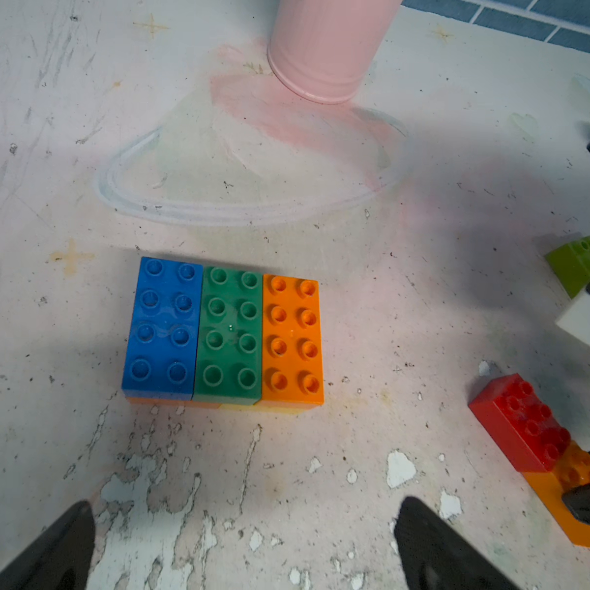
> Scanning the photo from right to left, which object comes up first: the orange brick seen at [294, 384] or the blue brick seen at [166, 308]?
The orange brick.
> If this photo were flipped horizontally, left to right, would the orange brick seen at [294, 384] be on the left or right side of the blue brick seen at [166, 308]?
Left.
